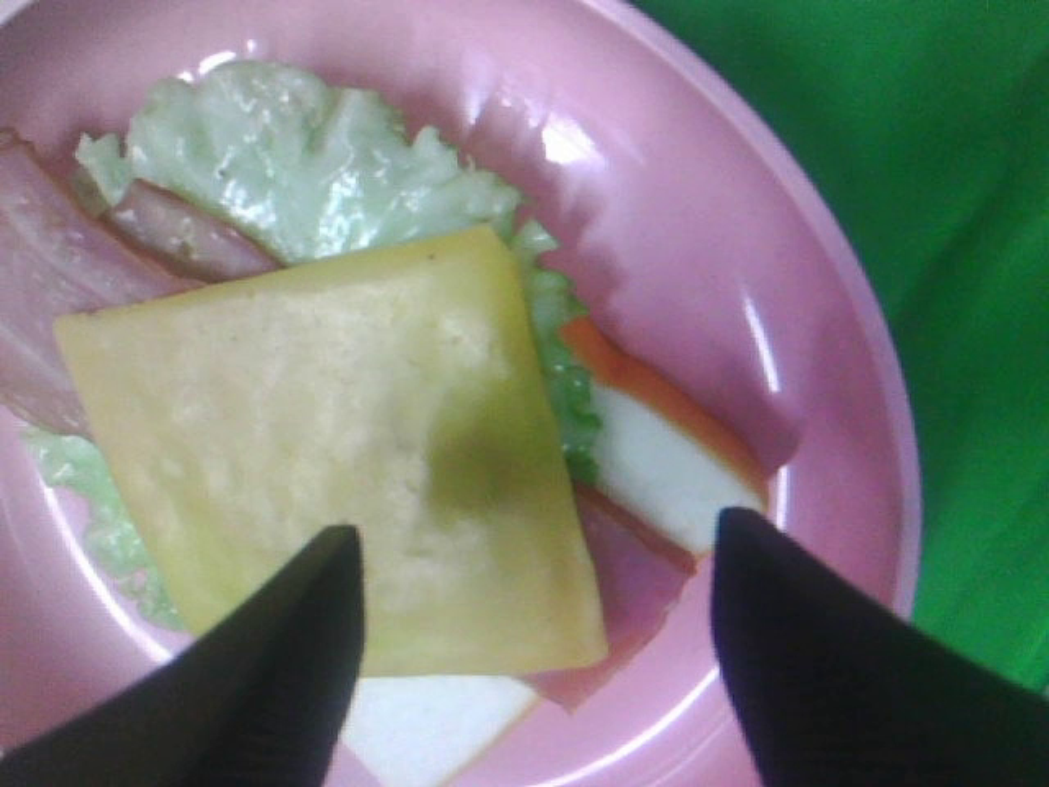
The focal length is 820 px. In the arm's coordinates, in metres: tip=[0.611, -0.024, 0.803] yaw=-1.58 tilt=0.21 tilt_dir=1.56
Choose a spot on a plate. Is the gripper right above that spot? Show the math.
Plate: at (705, 253)
Spot straight below the gripper: (546, 512)
Error right in the image ≈ 0.023 m
Error up in the image ≈ 0.037 m
Image right, in the arm's axes = (cos(yaw), sin(yaw)) = (cos(-1.58), sin(-1.58)) = (-0.009, -1.000)
Image up, in the arm's axes = (-sin(yaw), cos(yaw)) = (1.000, -0.009)
Move = error right × image right + error up × image up = 0.023 × (-0.009, -1.000) + 0.037 × (1.000, -0.009) = (0.037, -0.023) m
Target = tip + move = (0.611, -0.024) + (0.037, -0.023) = (0.648, -0.047) m
Distance to move = √(0.037² + (-0.023)²) = 0.044 m
Lined up (within 0.02 m)? 0.044 ≥ 0.02, so no
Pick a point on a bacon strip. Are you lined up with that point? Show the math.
Bacon strip: at (63, 266)
Spot straight below the gripper: (546, 512)
Error right in the image ≈ -0.090 m
Error up in the image ≈ 0.034 m
Image right, in the arm's axes = (cos(yaw), sin(yaw)) = (cos(-1.58), sin(-1.58)) = (-0.009, -1.000)
Image up, in the arm's axes = (-sin(yaw), cos(yaw)) = (1.000, -0.009)
Move = error right × image right + error up × image up = -0.090 × (-0.009, -1.000) + 0.034 × (1.000, -0.009) = (0.035, 0.090) m
Target = tip + move = (0.611, -0.024) + (0.035, 0.090) = (0.646, 0.066) m
Distance to move = √(0.035² + 0.090²) = 0.097 m
Lined up (within 0.02 m)? 0.097 ≥ 0.02, so no
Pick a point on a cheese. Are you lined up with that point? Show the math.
Cheese: at (358, 389)
Spot straight below the gripper: (546, 512)
Error right in the image ≈ -0.033 m
Error up in the image ≈ 0.019 m
Image right, in the arm's axes = (cos(yaw), sin(yaw)) = (cos(-1.58), sin(-1.58)) = (-0.009, -1.000)
Image up, in the arm's axes = (-sin(yaw), cos(yaw)) = (1.000, -0.009)
Move = error right × image right + error up × image up = -0.033 × (-0.009, -1.000) + 0.019 × (1.000, -0.009) = (0.019, 0.033) m
Target = tip + move = (0.611, -0.024) + (0.019, 0.033) = (0.630, 0.009) m
Distance to move = √(0.019² + 0.033²) = 0.038 m
Lined up (within 0.02 m)? 0.038 ≥ 0.02, so no
